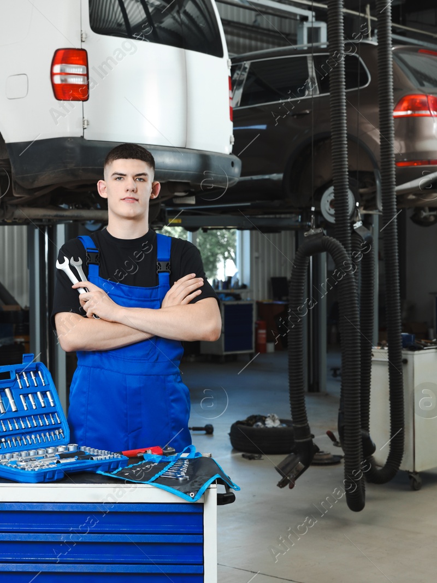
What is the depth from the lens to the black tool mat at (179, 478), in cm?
177.0
